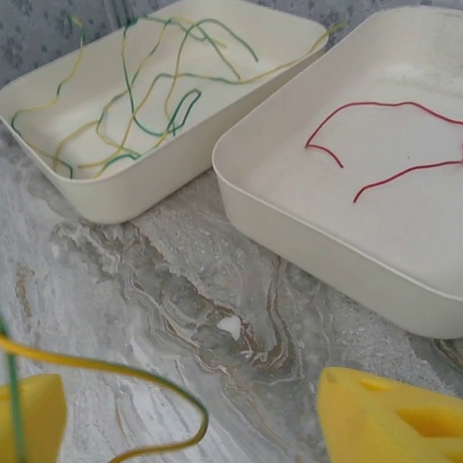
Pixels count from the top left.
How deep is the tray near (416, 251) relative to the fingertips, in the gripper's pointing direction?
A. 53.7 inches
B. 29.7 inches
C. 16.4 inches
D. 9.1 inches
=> D.
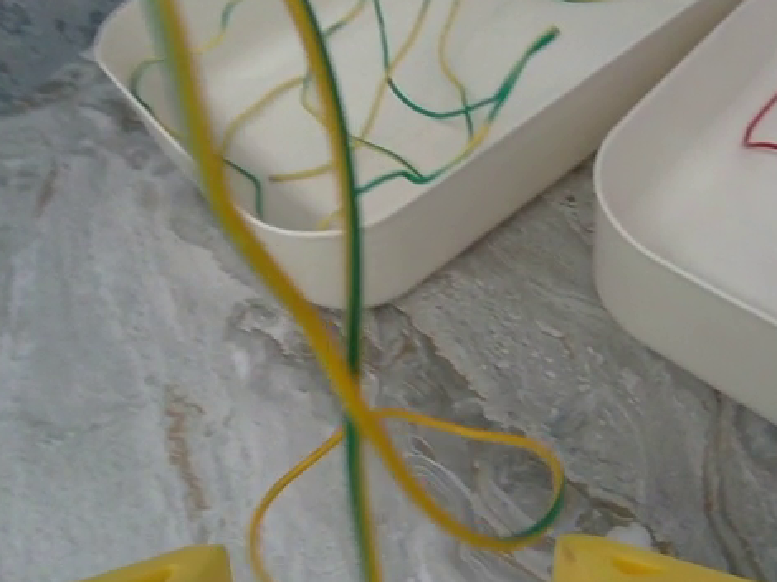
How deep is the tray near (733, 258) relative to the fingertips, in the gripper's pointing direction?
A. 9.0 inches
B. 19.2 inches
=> A.
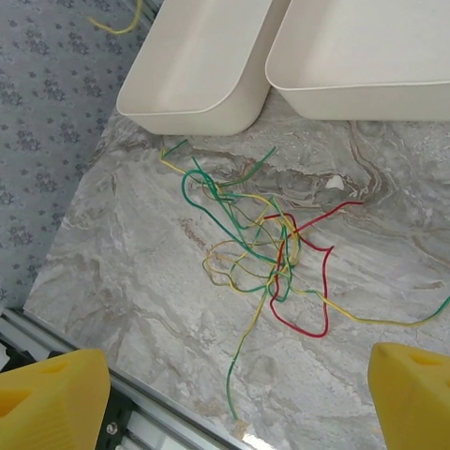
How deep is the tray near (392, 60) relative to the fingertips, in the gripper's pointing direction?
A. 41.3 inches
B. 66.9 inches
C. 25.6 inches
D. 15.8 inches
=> D.
